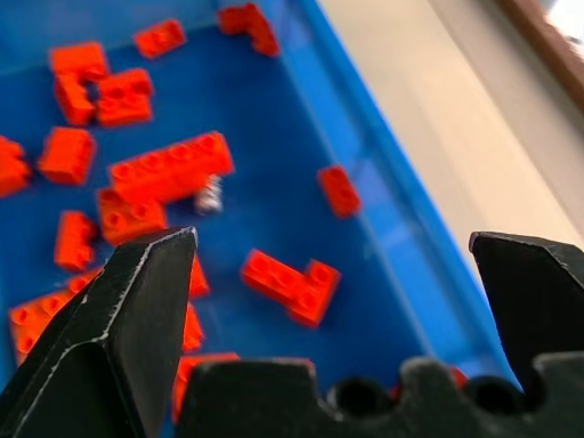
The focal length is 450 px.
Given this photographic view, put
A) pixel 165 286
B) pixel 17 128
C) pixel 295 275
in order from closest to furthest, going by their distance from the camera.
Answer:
pixel 165 286 < pixel 295 275 < pixel 17 128

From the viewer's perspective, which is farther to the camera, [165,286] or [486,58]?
[486,58]

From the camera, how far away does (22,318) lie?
0.745ft

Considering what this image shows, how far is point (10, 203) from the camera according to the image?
0.264 meters

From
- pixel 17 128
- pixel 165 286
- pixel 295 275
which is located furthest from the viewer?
pixel 17 128

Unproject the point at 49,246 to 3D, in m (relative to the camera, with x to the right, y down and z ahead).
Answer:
(-0.137, 0.016, 0.255)

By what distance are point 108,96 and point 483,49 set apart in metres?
0.274

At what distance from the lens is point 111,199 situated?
251mm

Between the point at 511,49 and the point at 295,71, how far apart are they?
171 millimetres

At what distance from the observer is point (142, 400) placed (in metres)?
0.065

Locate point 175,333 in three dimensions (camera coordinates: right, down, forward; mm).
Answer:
(-22, 22, 86)

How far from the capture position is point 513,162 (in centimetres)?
29.8

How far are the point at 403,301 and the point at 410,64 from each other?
187 millimetres

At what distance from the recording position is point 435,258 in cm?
21.3

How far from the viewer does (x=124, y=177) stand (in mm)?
235

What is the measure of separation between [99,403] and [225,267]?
19.6 cm

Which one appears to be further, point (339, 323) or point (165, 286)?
point (339, 323)

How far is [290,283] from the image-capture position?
0.761 feet

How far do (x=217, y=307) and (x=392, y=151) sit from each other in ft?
0.408

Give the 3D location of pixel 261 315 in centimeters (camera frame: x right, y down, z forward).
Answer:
(-1.6, 5.2, 24.2)

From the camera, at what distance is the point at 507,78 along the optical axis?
33.0cm

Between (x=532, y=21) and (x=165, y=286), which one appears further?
(x=532, y=21)

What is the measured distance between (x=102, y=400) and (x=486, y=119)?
0.316 meters
